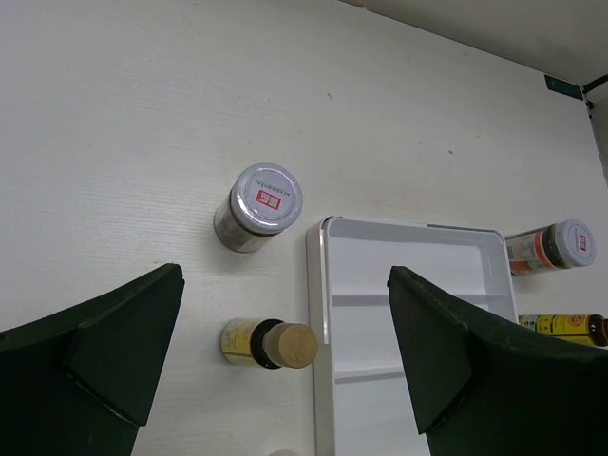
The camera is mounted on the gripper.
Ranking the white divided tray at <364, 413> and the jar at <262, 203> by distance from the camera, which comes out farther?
The white divided tray
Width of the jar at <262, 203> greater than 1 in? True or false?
True
